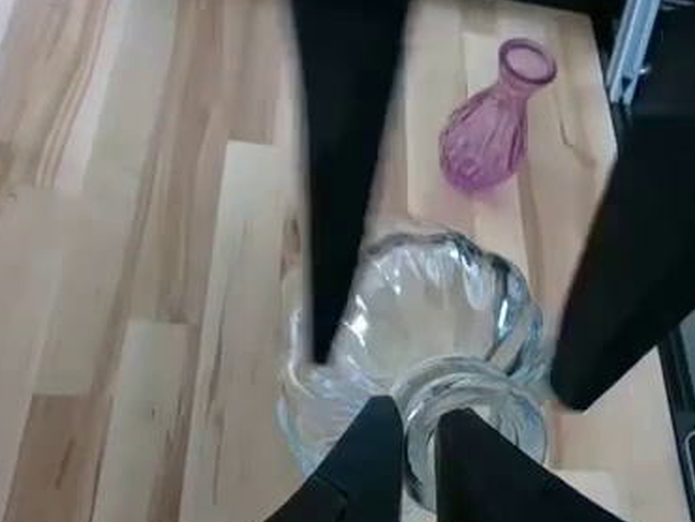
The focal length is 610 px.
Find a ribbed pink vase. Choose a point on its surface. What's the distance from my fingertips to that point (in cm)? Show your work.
Where the fingertips would meet: at (422, 429), depth: about 11.0 cm
Ribbed pink vase: at (481, 139), depth: about 41.5 cm
Forward = object depth - fingertip depth = 41.5 - 11.0 = 30.5 cm
Right of the fingertips: about 6.9 cm
Down from the fingertips: about -14.4 cm
Total distance = sqrt(forward^2 + right^2 + down^2) = sqrt(30.5^2 + 6.9^2 + (-14.4)^2) = 34.4 cm
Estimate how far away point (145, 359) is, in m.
0.360
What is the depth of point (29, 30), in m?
0.437
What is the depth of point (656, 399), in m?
0.419
